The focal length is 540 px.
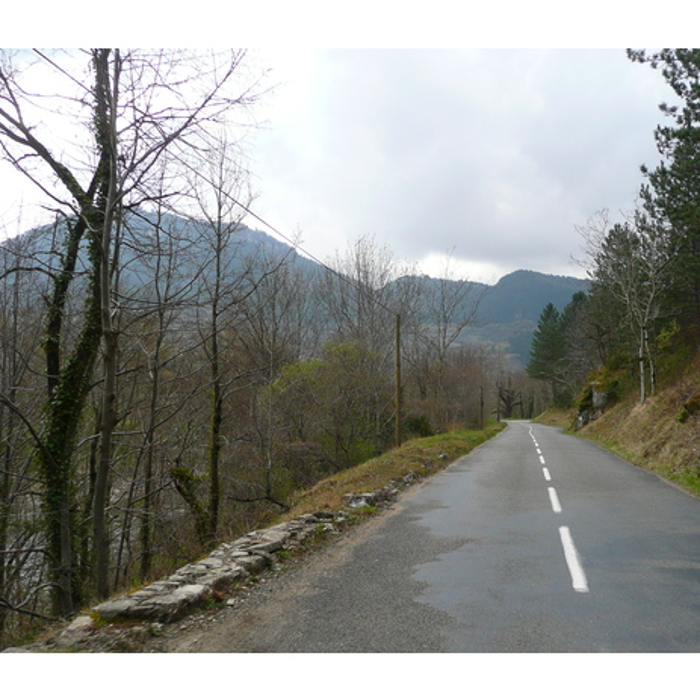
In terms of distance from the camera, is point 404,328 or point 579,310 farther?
point 579,310

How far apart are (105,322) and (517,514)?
7.41 meters

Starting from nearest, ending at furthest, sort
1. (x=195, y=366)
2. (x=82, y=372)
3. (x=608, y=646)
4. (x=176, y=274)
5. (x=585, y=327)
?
(x=608, y=646) < (x=82, y=372) < (x=176, y=274) < (x=195, y=366) < (x=585, y=327)

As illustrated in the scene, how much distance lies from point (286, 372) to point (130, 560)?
369 inches

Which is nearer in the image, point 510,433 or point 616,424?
point 616,424

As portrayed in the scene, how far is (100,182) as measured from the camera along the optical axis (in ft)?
36.2

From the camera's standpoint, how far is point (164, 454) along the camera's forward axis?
64.0 ft

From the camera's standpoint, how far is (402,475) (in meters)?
13.7

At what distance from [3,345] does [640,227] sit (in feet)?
85.4

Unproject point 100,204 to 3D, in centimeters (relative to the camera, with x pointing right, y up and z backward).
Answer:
(-488, 285, -1104)

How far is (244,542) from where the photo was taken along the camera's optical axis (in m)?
7.14

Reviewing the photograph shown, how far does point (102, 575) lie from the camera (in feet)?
33.4

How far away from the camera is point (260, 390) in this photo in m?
22.8

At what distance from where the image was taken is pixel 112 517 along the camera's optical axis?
48.4 feet

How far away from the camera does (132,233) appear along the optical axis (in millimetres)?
9775

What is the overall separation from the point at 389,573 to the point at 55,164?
29.9 feet

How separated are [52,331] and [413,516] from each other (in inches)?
347

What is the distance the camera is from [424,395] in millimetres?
35756

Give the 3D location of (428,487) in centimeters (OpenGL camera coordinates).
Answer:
(181, -315, -1231)

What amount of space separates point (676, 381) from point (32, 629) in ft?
80.2

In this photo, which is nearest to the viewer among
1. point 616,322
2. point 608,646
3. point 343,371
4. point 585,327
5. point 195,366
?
point 608,646

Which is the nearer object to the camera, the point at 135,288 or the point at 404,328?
the point at 135,288

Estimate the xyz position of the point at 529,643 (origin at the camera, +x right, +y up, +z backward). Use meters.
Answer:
(1.31, -2.13, -3.84)
